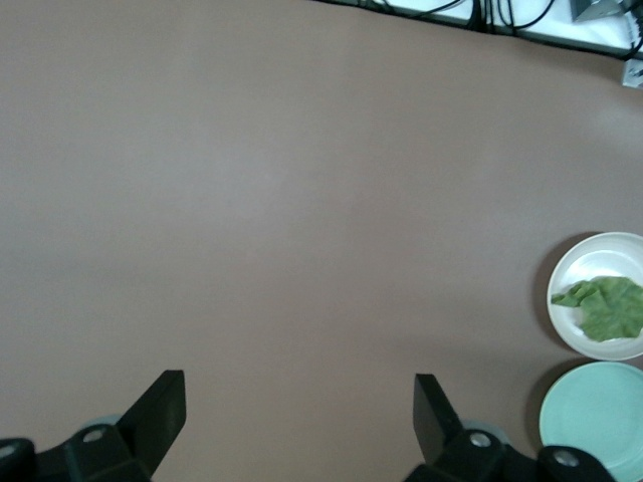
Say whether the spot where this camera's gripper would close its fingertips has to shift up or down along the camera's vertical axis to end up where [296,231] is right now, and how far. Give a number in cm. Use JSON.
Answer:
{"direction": "up", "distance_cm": 8.5}

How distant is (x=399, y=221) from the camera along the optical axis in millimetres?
630

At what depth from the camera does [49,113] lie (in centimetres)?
65.5

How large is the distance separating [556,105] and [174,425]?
0.692 m

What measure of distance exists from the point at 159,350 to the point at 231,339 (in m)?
0.127

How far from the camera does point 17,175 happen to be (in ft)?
2.171

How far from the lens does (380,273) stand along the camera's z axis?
634mm

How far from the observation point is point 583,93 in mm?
607

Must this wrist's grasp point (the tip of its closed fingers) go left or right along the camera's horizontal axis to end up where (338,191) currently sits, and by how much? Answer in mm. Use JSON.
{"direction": "right", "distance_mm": 32}

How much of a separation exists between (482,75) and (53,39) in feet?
2.335

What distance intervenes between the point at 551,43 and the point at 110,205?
30.26 inches

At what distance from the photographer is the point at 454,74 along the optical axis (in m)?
0.617

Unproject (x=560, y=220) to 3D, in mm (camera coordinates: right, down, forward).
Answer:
(375, -40, 616)

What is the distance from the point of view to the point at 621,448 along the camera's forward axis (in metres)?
0.614

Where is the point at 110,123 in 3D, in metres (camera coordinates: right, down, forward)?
(-0.361, -0.206, 0.650)

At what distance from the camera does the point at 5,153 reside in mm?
662

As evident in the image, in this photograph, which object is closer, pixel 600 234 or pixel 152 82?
pixel 600 234

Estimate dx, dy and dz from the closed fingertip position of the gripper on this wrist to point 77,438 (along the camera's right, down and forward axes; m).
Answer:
(-0.056, -0.010, -0.060)

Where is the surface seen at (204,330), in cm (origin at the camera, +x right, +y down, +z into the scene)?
(-20.2, 14.4, 65.4)

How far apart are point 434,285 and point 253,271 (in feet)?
0.973

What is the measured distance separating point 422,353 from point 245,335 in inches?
11.55

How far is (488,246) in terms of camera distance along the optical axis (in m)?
0.623

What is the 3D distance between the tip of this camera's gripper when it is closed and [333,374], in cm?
50.4

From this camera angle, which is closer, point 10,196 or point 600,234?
point 600,234
